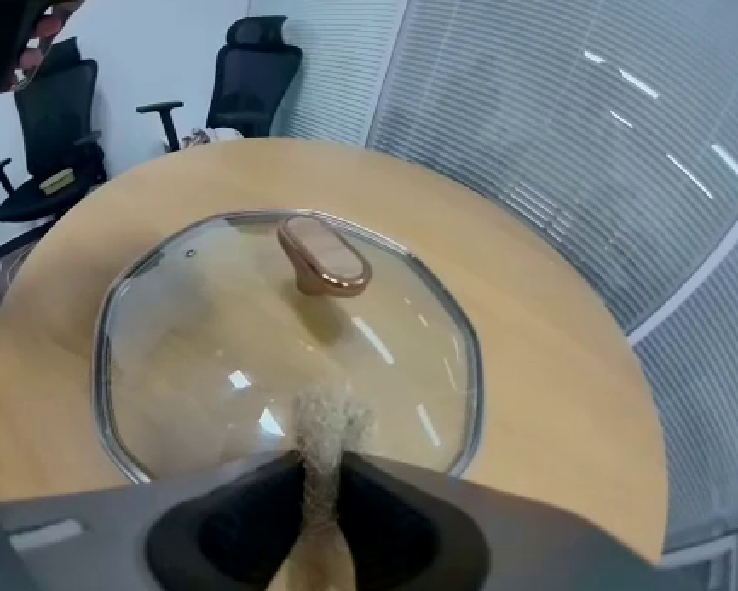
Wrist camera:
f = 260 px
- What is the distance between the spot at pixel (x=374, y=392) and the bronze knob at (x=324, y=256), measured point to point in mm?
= 97
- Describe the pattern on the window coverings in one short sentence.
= The blinds have many thin, parallel slats that form narrow stripes.
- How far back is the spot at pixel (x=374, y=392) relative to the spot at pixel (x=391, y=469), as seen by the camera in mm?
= 88
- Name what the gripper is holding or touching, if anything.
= a tan, fibrous scrubber or brush
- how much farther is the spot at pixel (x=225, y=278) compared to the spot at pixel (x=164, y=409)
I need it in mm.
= 87
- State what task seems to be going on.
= cleaning a glass lid
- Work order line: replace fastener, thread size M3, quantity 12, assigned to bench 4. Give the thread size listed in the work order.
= M3
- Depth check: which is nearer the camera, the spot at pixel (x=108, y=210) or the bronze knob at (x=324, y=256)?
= bronze knob at (x=324, y=256)
